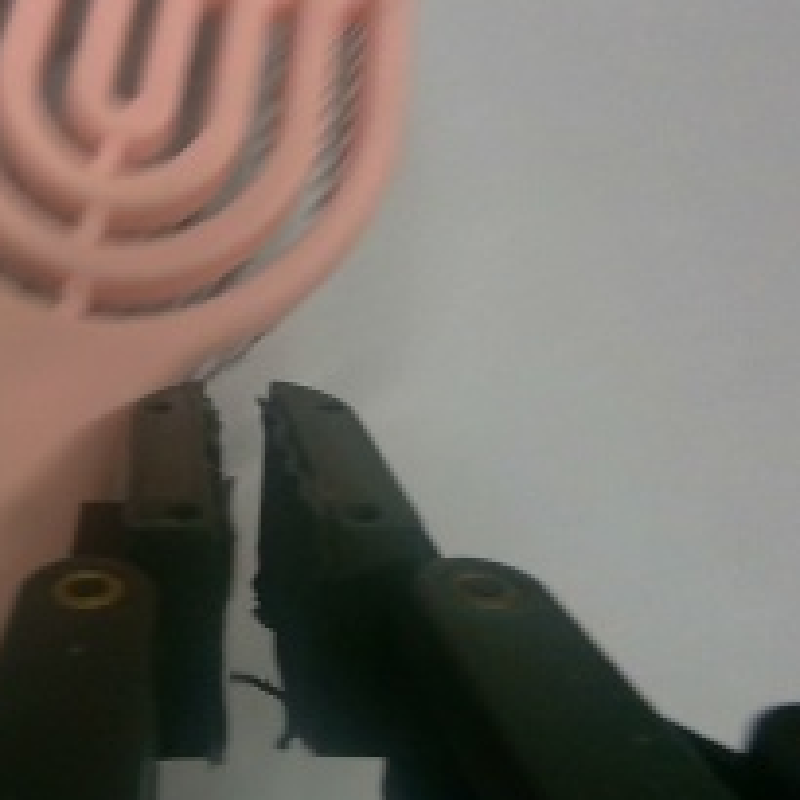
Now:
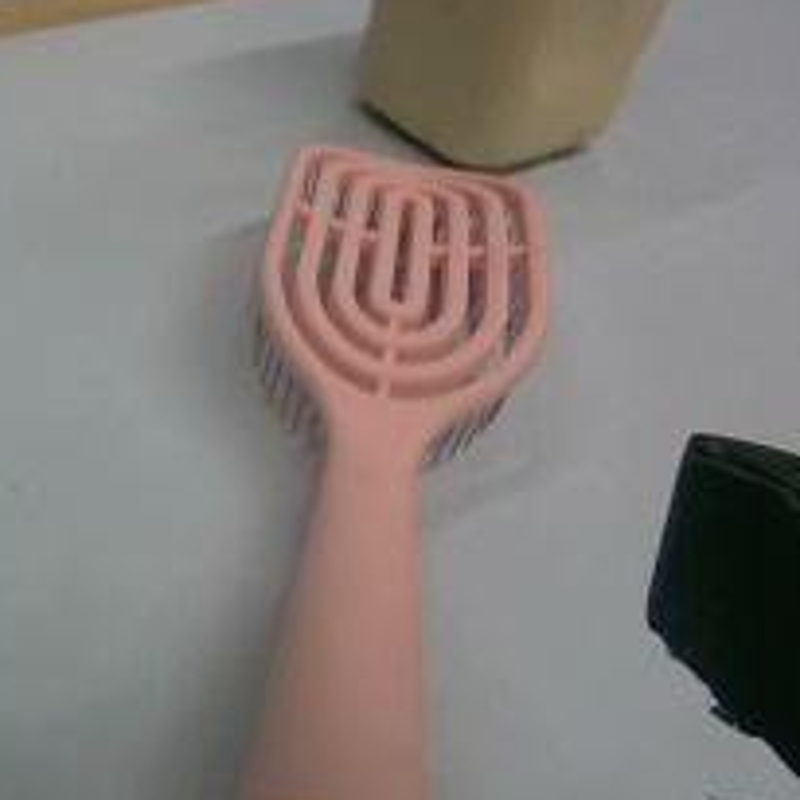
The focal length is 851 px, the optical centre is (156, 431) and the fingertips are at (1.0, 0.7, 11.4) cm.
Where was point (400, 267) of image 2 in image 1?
[139, 19]
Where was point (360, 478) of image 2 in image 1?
[0, 488]
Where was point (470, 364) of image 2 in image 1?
[243, 241]
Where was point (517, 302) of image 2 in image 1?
[346, 102]
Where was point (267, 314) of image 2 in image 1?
out of view
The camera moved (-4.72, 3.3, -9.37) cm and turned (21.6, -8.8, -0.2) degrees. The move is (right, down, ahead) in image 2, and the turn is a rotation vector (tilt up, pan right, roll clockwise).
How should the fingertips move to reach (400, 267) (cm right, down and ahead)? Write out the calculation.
In image 1: (139, 19)
Lens distortion: small
Corrected for the turn = (139, 19) rotated by (-21.6, 8.8, 0.2) degrees = (268, 367)
Parallax in x = 268 − 400 = -132 px
Pixels from centre = 268 − 156 = 112 px
Depth = (focal length × move right − pixels from centre × move ahead) ÷ parallax = (851 × (-4.72) − 112 × (-9.37)) ÷ (-132) = (-4016.72 − (-1049.44)) ÷ (-132) = -2967.28 ÷ (-132) = 22.5 cm
Right of the camera = (x − centre x) × depth ÷ focal length = (400 − 156) × 22.5 ÷ 851 = 6.5 cm
Down from the camera = (y − centre y) × depth ÷ focal length = (267 − 431) × 22.5 ÷ 851 = -4.3 cm
Offset = (right, down, depth) − fingertips = (6.5, -4.3, 22.5) − (1.0, 0.7, 11.4) = (5.5, -5.0, 11.1) cm
Would the fingertips close on that exact spot? no
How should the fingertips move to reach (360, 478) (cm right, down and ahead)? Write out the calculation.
In image 1: (0, 488)
Lens distortion: small
Corrected for the turn = (0, 488) rotated by (-21.6, 8.8, 0.2) degrees = (124, 832)
Parallax in y = 832 − 478 = 354 px
Pixels from centre = 832 − 431 = 401 px
Depth = (focal length × move down − pixels from centre × move ahead) ÷ parallax = (851 × 3.3 − 401 × (-9.37)) ÷ 354 = (2808.3 − (-3757.37)) ÷ 354 = 6565.67 ÷ 354 = 18.5 cm
Right of the camera = (x − centre x) × depth ÷ focal length = (360 − 156) × 18.5 ÷ 851 = 4.4 cm
Down from the camera = (y − centre y) × depth ÷ focal length = (478 − 431) × 18.5 ÷ 851 = 1.0 cm
Offset = (right, down, depth) − fingertips = (4.4, 1.0, 18.5) − (1.0, 0.7, 11.4) = (3.4, 0.3, 7.1) cm
Would the fingertips close on that exact spot? no
